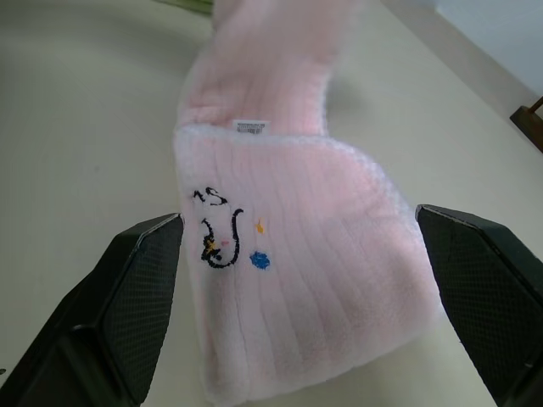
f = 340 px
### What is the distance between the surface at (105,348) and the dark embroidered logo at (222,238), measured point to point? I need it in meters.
0.090 m.

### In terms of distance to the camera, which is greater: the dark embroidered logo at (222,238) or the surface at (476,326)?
The dark embroidered logo at (222,238).

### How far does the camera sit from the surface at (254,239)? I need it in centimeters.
14.9 cm.

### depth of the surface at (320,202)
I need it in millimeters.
169 mm.

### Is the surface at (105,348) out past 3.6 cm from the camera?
Yep.

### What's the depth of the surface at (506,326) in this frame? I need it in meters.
0.064 m.

